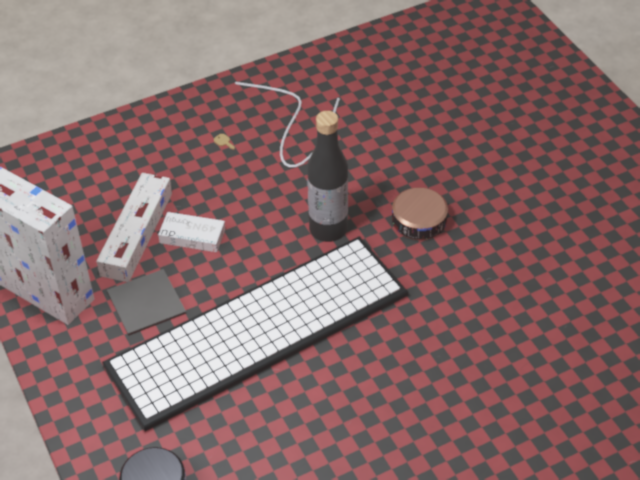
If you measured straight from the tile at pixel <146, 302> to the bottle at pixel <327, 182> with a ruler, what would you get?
0.32 meters.
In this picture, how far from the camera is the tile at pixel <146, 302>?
1.82 meters.
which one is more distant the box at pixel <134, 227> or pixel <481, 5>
Pixel <481, 5>.
